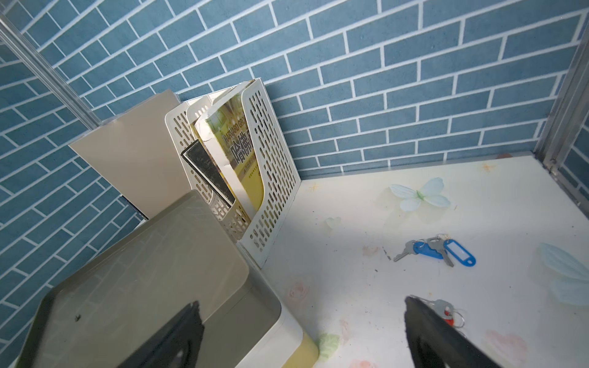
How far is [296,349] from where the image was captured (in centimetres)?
24.8

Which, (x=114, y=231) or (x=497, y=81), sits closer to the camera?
(x=497, y=81)

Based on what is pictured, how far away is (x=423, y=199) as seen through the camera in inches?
17.00

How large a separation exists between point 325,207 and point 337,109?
0.22m

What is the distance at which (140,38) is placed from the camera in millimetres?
492

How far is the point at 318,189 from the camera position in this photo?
0.56 meters

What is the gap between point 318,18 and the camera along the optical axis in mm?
385

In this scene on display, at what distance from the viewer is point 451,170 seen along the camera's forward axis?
18.16 inches

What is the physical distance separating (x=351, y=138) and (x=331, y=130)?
0.175ft

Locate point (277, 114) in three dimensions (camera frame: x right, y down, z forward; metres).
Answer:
(-0.053, -0.184, 0.538)

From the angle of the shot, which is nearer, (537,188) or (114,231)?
(537,188)

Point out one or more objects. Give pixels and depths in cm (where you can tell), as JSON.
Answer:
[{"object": "blue-tag keys", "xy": [436, 250], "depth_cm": 35.0}, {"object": "red-tag keys", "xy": [446, 313]}]

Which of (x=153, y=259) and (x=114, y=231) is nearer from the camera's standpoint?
(x=153, y=259)

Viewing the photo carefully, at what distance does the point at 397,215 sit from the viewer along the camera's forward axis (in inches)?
16.75

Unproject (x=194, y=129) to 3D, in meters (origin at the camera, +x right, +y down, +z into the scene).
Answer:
(-0.165, -0.092, 0.331)

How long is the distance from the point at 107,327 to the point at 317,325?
0.26 meters

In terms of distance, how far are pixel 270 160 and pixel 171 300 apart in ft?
1.07

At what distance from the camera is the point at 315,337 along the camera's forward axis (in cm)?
31.8
